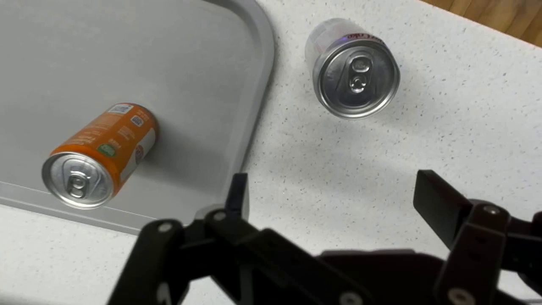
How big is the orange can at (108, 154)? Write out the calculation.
Physical size ≈ 11.2 cm
Edge pixels: (54, 195), (155, 119)
Size in the image = √((155 − 54)² + (195 − 119)²) = 126 px
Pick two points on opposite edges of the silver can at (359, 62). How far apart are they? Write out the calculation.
Physical size ≈ 5.1 cm
Edge pixels: (313, 85), (388, 48)
Size in the image = √((388 − 313)² + (85 − 48)²) = 84 px
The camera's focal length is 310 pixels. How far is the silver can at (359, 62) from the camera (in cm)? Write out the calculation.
Depth = focal length × physical size / size in the image = 310 × 5.1 / 84 = 18.8 cm
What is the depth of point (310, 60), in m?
0.242
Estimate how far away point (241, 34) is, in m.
0.287
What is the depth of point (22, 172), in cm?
36.0
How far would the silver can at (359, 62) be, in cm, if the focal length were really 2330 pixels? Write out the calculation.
Depth = focal length × physical size / size in the image = 2330 × 5.1 / 84 = 141.5 cm
